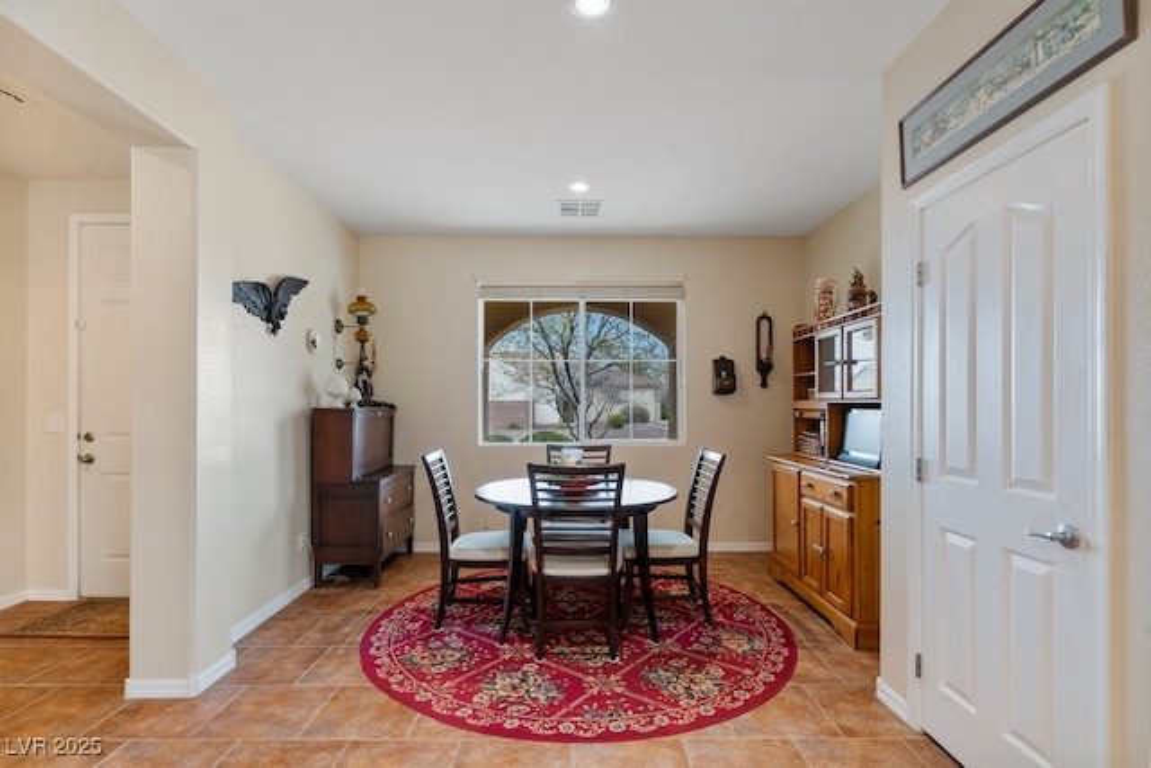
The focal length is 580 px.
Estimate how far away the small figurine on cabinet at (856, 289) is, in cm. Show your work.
Endpoints: (856, 267), (854, 310)
Real size ≈ 26.3 cm
Apparent size = √((856 − 854)² + (310 − 267)²) = 43 px
Distance = focal length × real size / apparent size = 580 × 26.3 / 43 = 354.7 cm
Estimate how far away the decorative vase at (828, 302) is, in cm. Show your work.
Endpoints: (826, 278), (826, 319)
Real size ≈ 28.9 cm
Apparent size = 319 − 278 = 41 px
Distance = focal length × real size / apparent size = 580 × 28.9 / 41 = 408.8 cm
